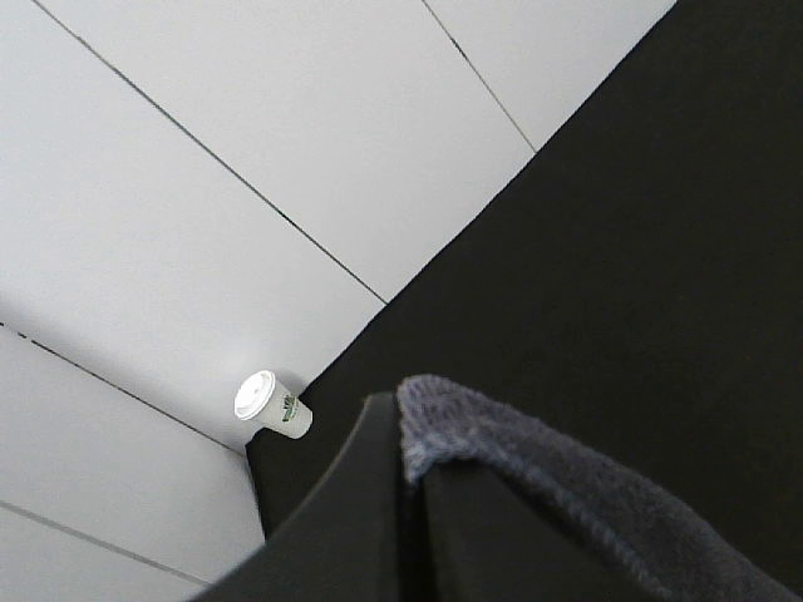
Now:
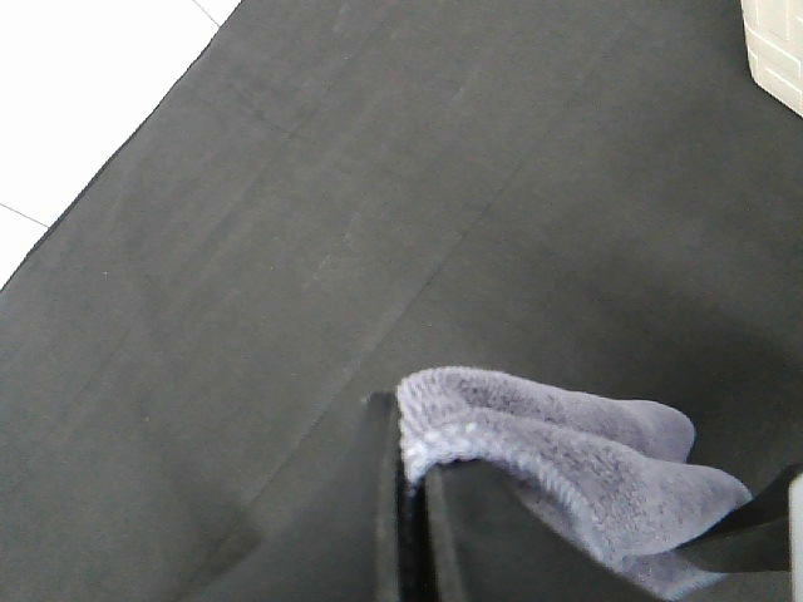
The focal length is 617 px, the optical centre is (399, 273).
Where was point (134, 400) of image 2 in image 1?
hidden
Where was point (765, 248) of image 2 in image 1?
out of view
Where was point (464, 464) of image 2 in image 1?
on the gripper
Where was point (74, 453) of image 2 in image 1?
hidden
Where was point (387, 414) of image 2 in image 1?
on the gripper
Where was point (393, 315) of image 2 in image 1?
[733, 380]
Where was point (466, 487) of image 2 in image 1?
on the gripper
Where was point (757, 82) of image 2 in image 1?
out of view
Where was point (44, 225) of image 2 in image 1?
[387, 299]
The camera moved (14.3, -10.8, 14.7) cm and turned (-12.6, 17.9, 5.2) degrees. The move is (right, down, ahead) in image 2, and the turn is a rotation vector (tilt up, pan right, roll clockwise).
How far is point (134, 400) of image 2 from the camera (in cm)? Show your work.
In image 1: hidden, so can't triangulate
Estimated depth: about 73.5 cm
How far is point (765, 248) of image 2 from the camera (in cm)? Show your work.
In image 1: out of view, so can't triangulate
Estimated depth: about 47.2 cm
